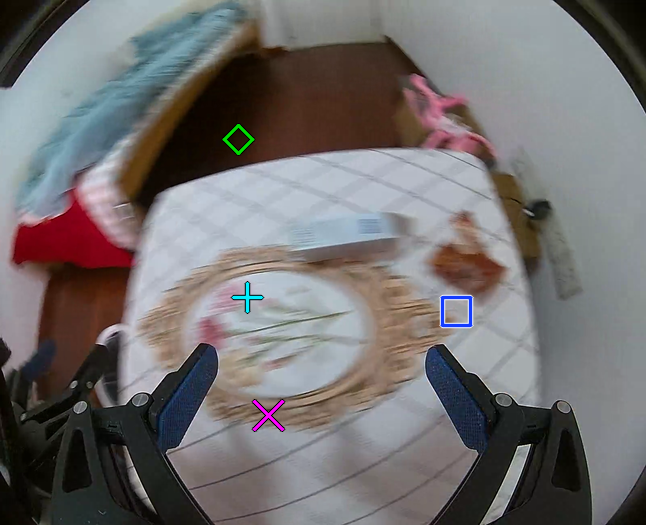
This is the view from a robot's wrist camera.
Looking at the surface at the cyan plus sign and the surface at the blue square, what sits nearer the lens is the surface at the blue square.
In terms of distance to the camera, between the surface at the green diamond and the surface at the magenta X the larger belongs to the surface at the green diamond.
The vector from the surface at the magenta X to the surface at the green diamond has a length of 1.24 m.
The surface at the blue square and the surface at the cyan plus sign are 0.24 m apart.
